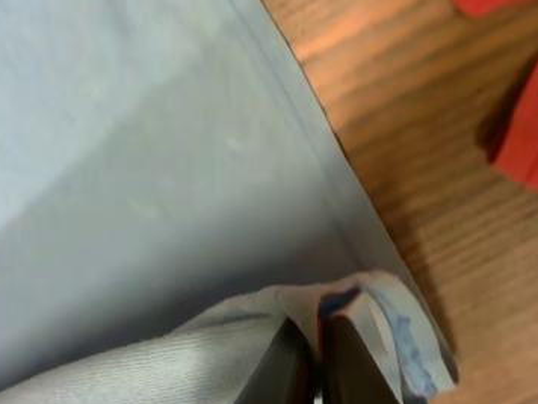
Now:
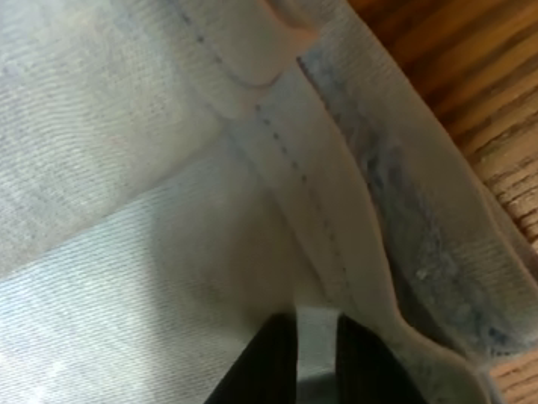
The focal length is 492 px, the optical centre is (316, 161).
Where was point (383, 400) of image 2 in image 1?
on the gripper
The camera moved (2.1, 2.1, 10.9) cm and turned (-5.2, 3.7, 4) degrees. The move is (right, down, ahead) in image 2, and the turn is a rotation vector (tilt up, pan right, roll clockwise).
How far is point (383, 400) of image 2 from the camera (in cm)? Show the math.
Match in image 1: it moves with the camera, so can't triangulate
Estimated depth ≈ 6.1 cm
